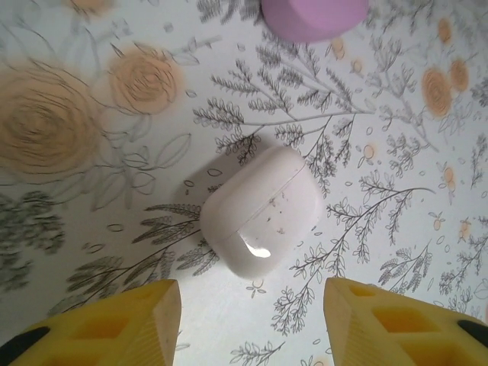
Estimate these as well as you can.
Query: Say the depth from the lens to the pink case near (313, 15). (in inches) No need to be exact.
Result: The camera is 5 inches from the pink case near (313, 15).
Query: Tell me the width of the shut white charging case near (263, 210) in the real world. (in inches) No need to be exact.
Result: Roughly 2 inches.
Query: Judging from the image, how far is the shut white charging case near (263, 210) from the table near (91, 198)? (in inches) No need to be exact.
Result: I'd say 3 inches.
